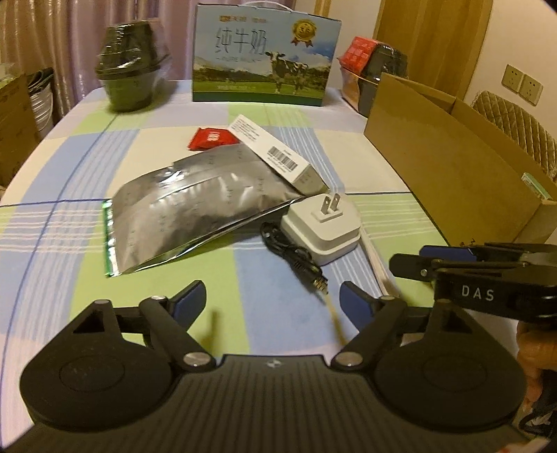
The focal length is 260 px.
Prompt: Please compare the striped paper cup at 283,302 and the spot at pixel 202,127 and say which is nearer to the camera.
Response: I can't see the striped paper cup here.

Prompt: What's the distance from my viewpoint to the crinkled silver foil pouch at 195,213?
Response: Around 21 cm

